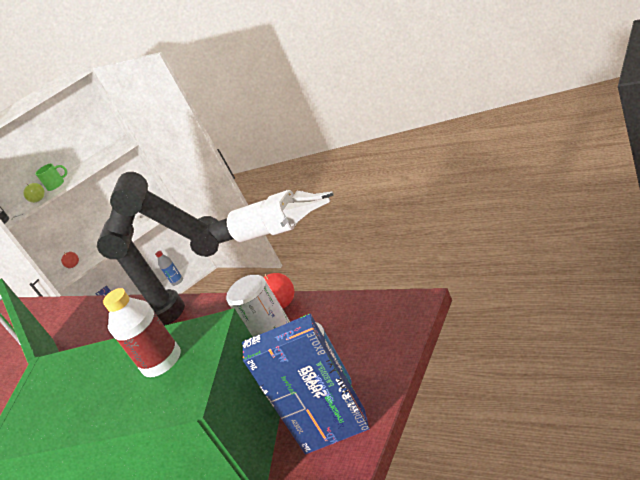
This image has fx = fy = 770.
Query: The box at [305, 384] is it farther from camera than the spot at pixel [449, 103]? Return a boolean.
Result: false
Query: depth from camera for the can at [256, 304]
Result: about 1.16 m
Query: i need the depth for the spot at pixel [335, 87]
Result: about 3.45 m
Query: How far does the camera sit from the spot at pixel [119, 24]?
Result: about 3.47 m
